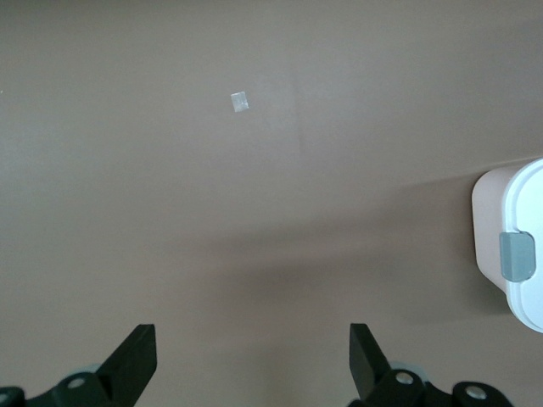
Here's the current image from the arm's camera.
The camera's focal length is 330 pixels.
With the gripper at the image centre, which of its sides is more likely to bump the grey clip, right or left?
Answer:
right
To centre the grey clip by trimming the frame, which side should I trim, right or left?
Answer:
left
